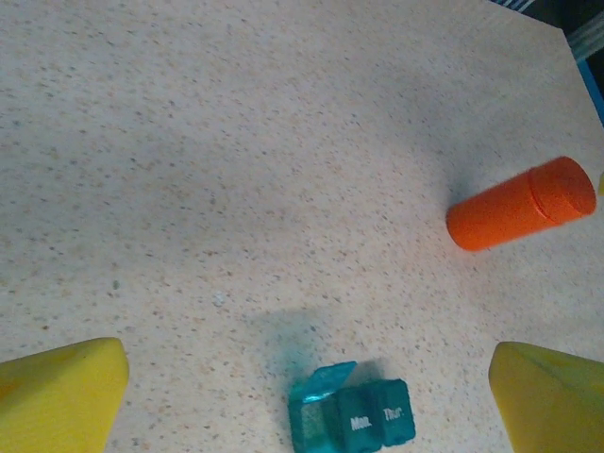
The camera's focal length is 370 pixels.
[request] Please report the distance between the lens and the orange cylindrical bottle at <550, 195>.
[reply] The orange cylindrical bottle at <550, 195> sits about 27.6cm away.
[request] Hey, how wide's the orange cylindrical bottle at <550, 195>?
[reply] Roughly 4.8cm.
